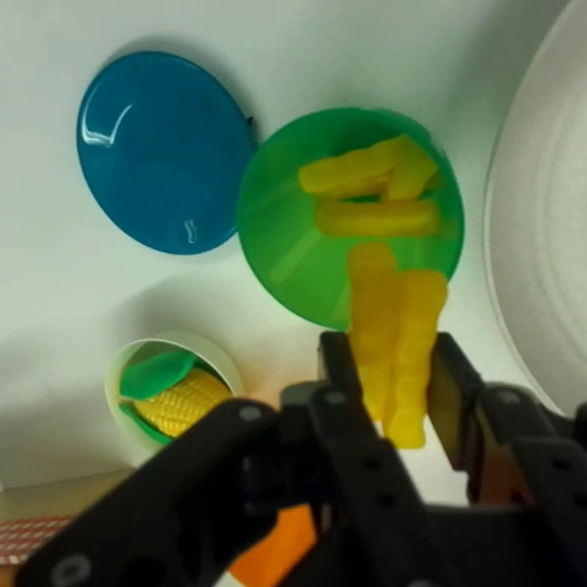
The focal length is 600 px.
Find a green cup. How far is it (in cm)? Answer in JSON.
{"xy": [278, 220], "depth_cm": 22.4}
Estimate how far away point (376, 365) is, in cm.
16.4
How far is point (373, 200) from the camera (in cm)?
23.6
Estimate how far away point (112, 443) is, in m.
0.399
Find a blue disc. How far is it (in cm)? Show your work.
Pixel: (164, 156)
Endpoints: (138, 242), (185, 58)
Size in pixels = √((185 - 138)² + (242 - 58)²) = 190 px
Real size ≈ 9.4 cm
Distance from the camera = focal length · real size / size in pixels = 600 · 9.4 / 190 = 29.7 cm
